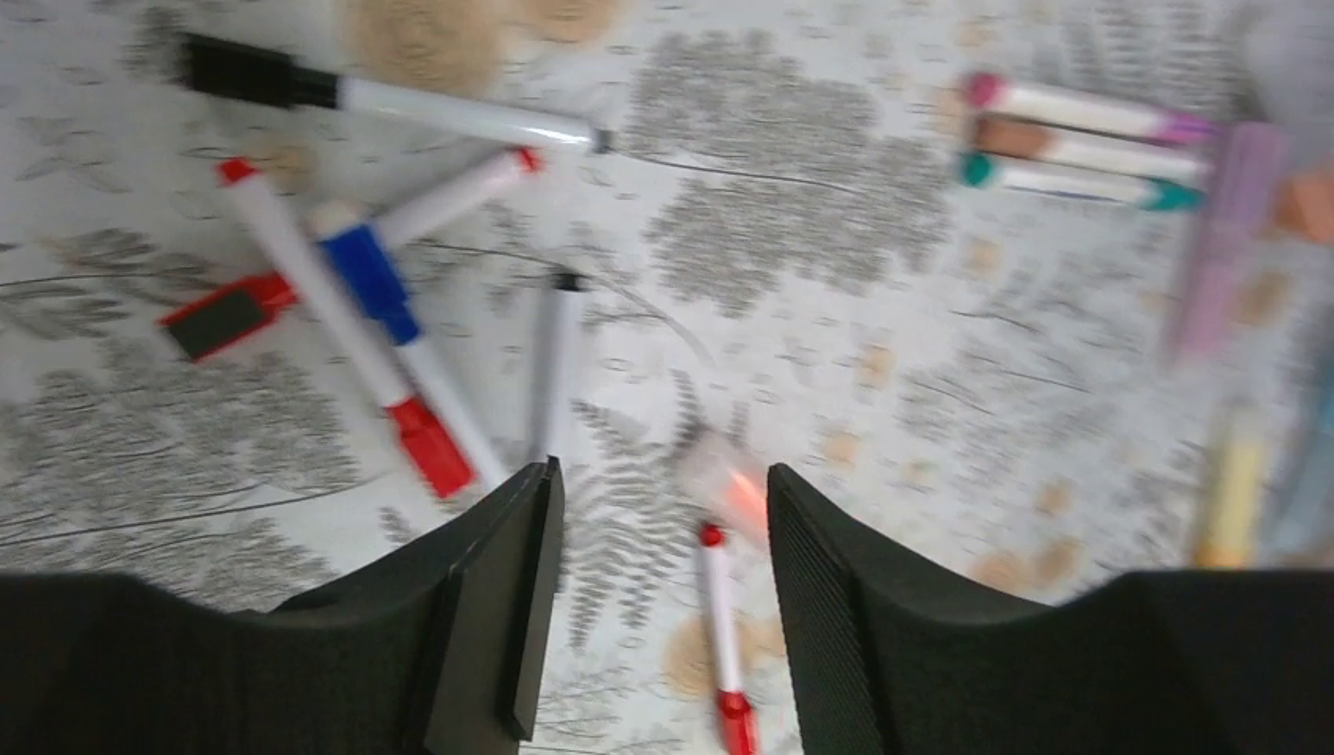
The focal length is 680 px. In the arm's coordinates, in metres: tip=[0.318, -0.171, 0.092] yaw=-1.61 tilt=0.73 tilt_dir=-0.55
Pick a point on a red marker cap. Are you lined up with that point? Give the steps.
Red marker cap: pixel (428, 444)
Where the gripper would land, going straight down: (572, 391)
Error right in the picture: about -0.045 m
Error up in the picture: about -0.010 m
Picture right, in the arm's axes = (cos(yaw), sin(yaw)) = (cos(-1.61), sin(-1.61)) = (-0.039, -0.999)
Picture up, in the arm's axes = (-sin(yaw), cos(yaw)) = (0.999, -0.039)
Move = error right * picture right + error up * picture up = -0.045 * (-0.039, -0.999) + (-0.010) * (0.999, -0.039) = (-0.008, 0.045) m
New position = tip + move = (0.318, -0.171) + (-0.008, 0.045) = (0.310, -0.126) m
Distance to move = sqrt((-0.008)^2 + 0.045^2) = 0.046 m
Lined up (within 0.02 m)? 0.046 >= 0.02, so no
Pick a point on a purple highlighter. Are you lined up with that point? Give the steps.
Purple highlighter: pixel (1248, 169)
Where the gripper would land, going straight down: (572, 391)
Error right in the picture: about 0.297 m
Error up in the picture: about 0.073 m
Picture right, in the arm's axes = (cos(yaw), sin(yaw)) = (cos(-1.61), sin(-1.61)) = (-0.039, -0.999)
Picture up, in the arm's axes = (-sin(yaw), cos(yaw)) = (0.999, -0.039)
Move = error right * picture right + error up * picture up = 0.297 * (-0.039, -0.999) + 0.073 * (0.999, -0.039) = (0.061, -0.300) m
New position = tip + move = (0.318, -0.171) + (0.061, -0.300) = (0.379, -0.471) m
Distance to move = sqrt(0.061^2 + (-0.300)^2) = 0.306 m
Lined up (within 0.02 m)? 0.306 >= 0.02, so no
